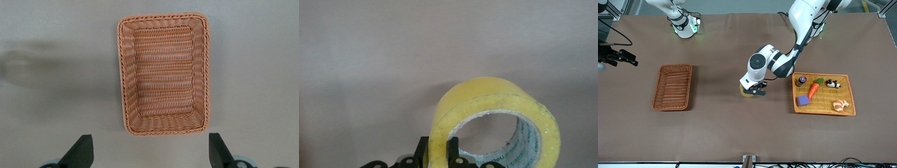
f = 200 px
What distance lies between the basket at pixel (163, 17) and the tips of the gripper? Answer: 0.404 meters
